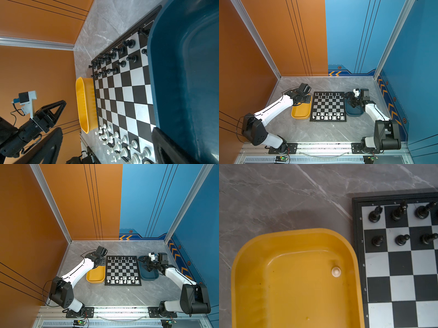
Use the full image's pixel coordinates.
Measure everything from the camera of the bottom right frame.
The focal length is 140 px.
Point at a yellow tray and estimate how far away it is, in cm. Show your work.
Position in the image: (234, 288)
Endpoints: (231, 309), (362, 306)
Apparent span = √((362 − 231)² + (309 − 306)²) = 131 px
True span ≈ 16.2 cm
Depth = focal length × true span ÷ apparent span = 140 × 16.2 ÷ 131 = 17.3 cm
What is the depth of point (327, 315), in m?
0.227
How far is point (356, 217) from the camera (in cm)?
22.5
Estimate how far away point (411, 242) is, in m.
0.218
